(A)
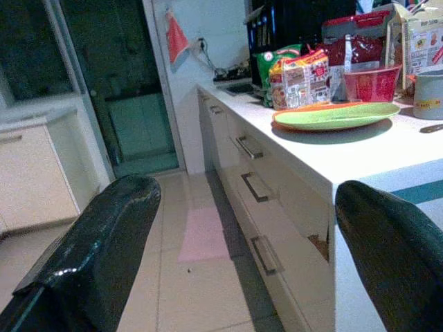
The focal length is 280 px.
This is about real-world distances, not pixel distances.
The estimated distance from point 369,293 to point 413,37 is 76.9 cm.
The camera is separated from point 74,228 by 6.6 cm.
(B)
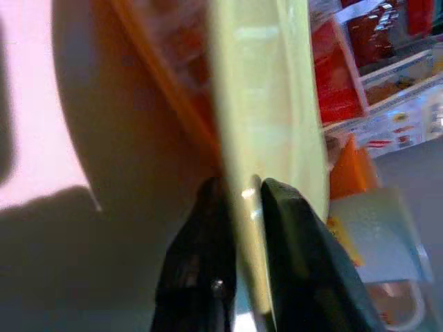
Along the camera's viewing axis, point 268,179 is 9.1 cm out.
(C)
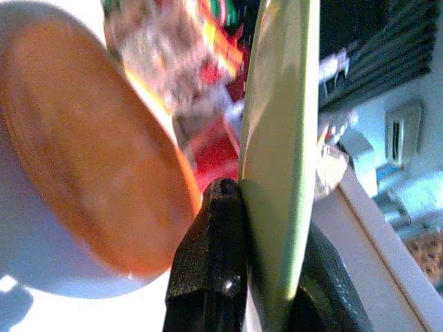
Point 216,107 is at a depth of 43.2 cm.
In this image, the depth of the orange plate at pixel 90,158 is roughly 19.7 cm.
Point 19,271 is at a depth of 12.7 cm.
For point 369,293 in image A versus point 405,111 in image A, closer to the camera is point 369,293 in image A.
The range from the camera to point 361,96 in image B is 28.0 cm.
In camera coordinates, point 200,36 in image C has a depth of 33.8 cm.
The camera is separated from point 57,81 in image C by 19.0 cm.
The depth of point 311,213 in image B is 7.2 cm.
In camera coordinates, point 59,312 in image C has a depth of 13.4 cm.
